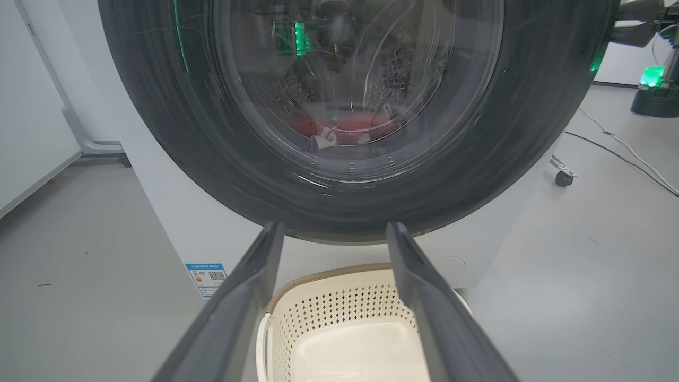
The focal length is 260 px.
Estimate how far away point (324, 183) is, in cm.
34.0
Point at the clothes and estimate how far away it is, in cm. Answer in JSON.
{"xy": [350, 127], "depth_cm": 40.1}
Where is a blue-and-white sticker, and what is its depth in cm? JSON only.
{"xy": [206, 278], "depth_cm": 45.0}
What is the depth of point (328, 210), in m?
0.34
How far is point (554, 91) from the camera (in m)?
0.26
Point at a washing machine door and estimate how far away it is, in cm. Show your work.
Location: (159, 133)
Endpoints: (144, 122), (568, 122)
Size in the image = 568 - 144 = 424 px
True size ~ 44.6 cm
Distance = focal length * true size / size in the image = 260 * 44.6 / 424 = 27.3 cm
